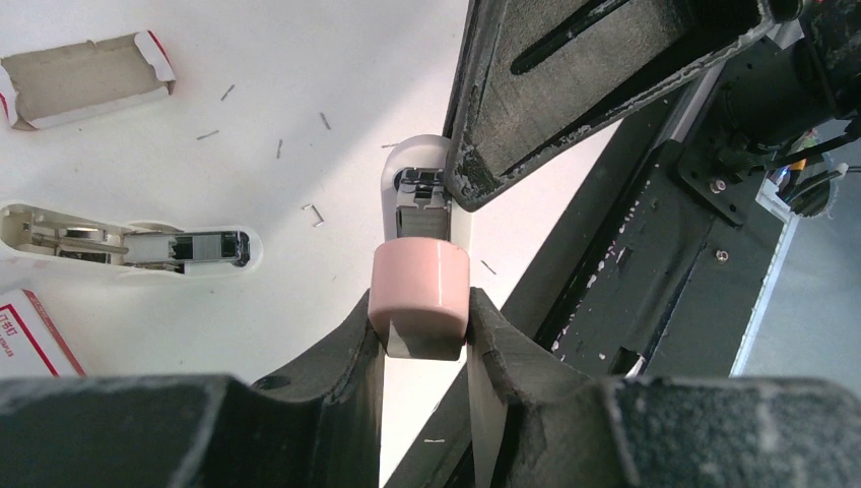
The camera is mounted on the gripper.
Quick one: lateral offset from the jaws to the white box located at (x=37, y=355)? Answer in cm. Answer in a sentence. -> The left/right displacement of the white box located at (x=37, y=355) relative to the tool tip is 17.3 cm to the left.
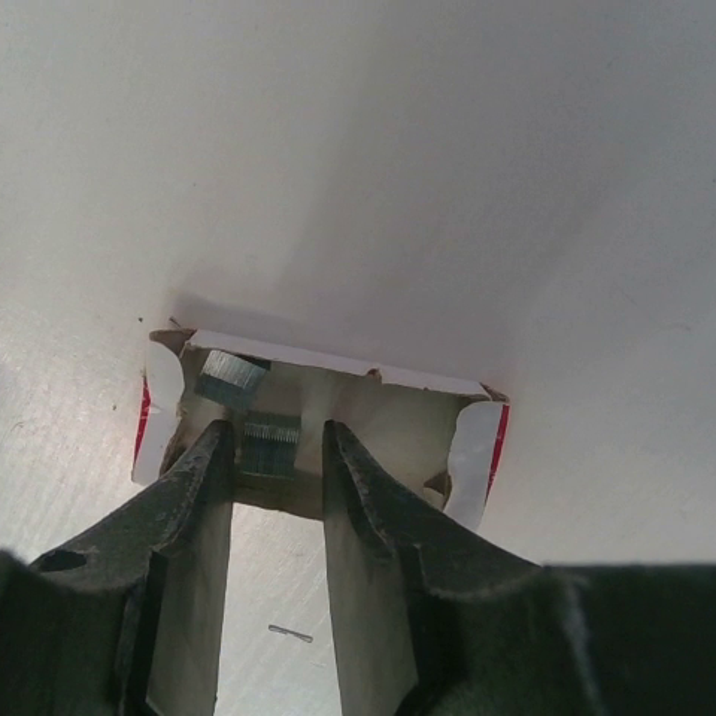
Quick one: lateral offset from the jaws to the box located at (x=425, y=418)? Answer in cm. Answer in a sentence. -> The left/right displacement of the box located at (x=425, y=418) relative to the tool tip is 3.4 cm to the right.
